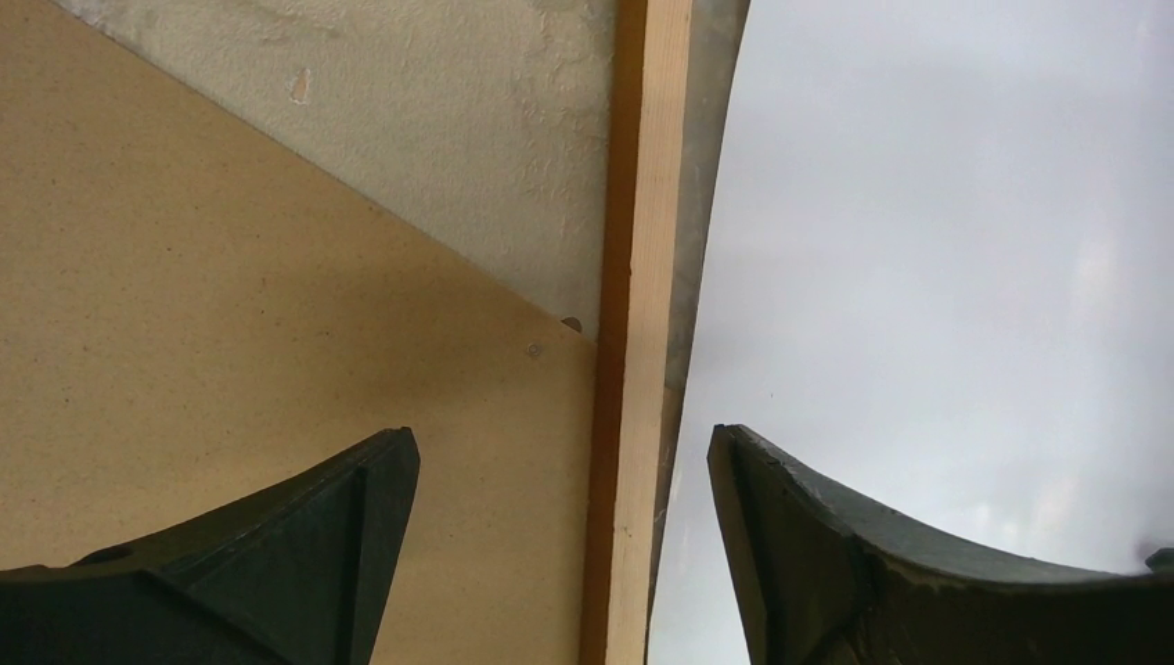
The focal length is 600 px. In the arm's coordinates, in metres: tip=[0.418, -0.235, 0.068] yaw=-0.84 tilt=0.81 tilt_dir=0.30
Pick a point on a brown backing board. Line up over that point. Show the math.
Brown backing board: at (242, 324)
Going straight down, the gripper lands at: (511, 401)
Gap right in the image ≈ -0.074 m
Gap up in the image ≈ 0.027 m
Image right, in the arm's axes = (cos(yaw), sin(yaw)) = (cos(-0.84), sin(-0.84)) = (0.667, -0.745)
Image up, in the arm's axes = (-sin(yaw), cos(yaw)) = (0.745, 0.667)
Move = gap right × image right + gap up × image up = -0.074 × (0.667, -0.745) + 0.027 × (0.745, 0.667) = (-0.029, 0.073) m
Goal = tip + move = (0.418, -0.235) + (-0.029, 0.073) = (0.389, -0.162) m
Length of the move = √((-0.029)² + 0.073²) = 0.079 m
Lined up before moving (within 0.02 m)? 0.079 ≥ 0.02, so no
